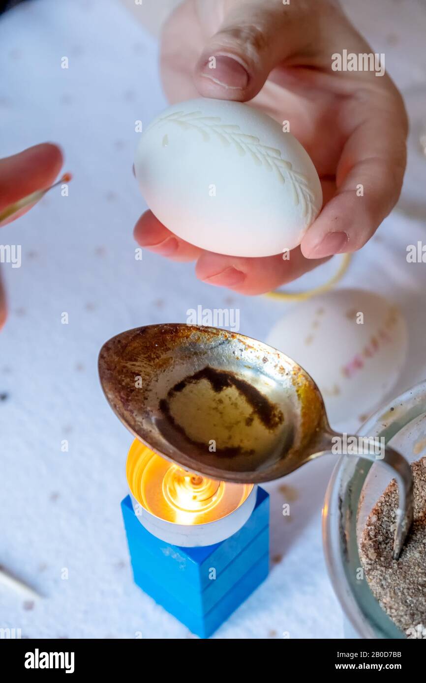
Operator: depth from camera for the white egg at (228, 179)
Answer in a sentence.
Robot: From the lens, the white egg at (228, 179) is about 29.6cm away.
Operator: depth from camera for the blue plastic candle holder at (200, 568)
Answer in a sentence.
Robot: From the lens, the blue plastic candle holder at (200, 568) is about 28.6cm away.
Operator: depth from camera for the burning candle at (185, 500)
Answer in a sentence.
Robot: From the lens, the burning candle at (185, 500) is about 29.7cm away.
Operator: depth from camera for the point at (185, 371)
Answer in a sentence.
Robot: From the lens, the point at (185, 371) is about 28.7cm away.
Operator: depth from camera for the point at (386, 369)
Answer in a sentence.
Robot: From the lens, the point at (386, 369) is about 34.9cm away.
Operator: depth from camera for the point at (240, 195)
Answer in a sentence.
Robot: From the lens, the point at (240, 195) is about 29.6cm away.
